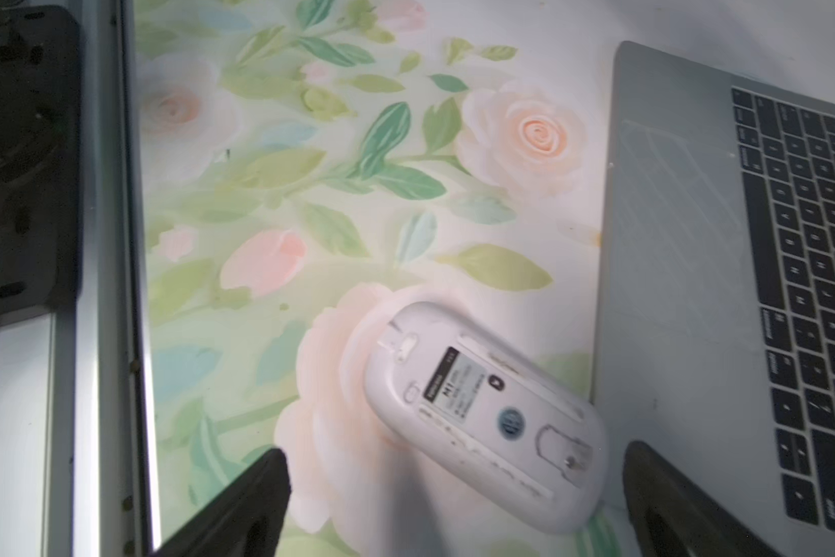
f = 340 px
how far do I still have to push forward to be even with the laptop
No need to be exact.
86 millimetres

How far to the left or right of where the gripper is pointing is the laptop? No need to be exact.
Right: 176 millimetres

